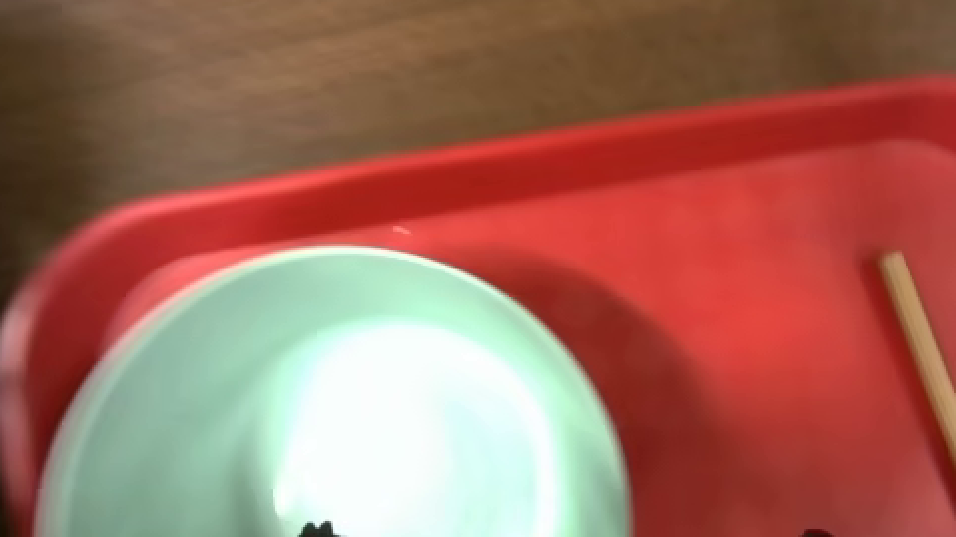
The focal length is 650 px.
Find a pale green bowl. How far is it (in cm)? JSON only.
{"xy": [336, 480], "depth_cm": 17.7}
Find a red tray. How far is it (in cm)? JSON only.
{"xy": [733, 278], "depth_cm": 18.9}
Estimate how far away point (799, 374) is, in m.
0.189
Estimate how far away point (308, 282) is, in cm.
14.5
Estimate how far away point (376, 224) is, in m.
0.184
